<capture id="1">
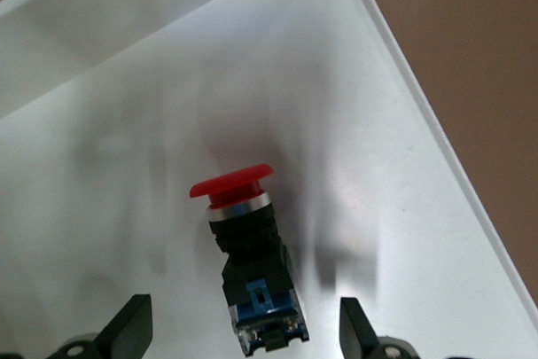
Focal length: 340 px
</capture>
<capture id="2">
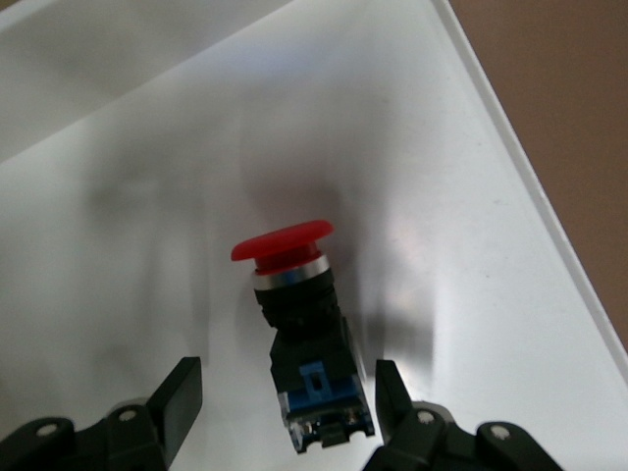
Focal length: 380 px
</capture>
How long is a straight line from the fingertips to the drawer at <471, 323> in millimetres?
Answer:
81 mm
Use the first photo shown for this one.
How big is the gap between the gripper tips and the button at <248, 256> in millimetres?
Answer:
32 mm
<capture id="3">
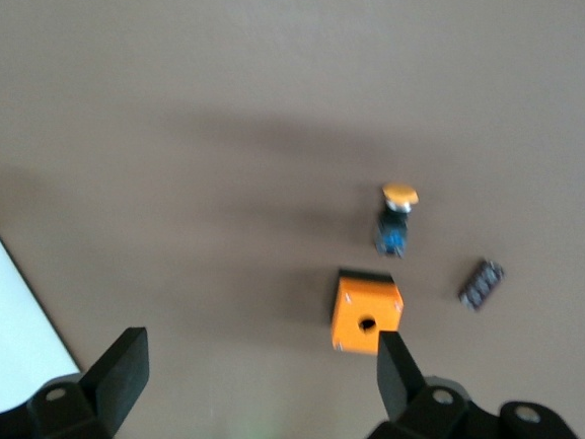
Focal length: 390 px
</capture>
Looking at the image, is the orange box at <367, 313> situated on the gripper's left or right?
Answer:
right
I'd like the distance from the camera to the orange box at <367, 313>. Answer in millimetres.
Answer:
460 mm
